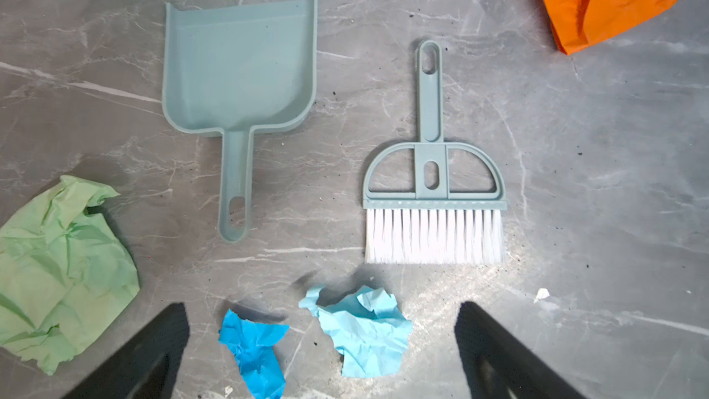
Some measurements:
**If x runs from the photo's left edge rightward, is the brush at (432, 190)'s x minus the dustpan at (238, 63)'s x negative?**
No

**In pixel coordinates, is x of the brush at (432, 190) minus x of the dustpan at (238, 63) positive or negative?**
Positive

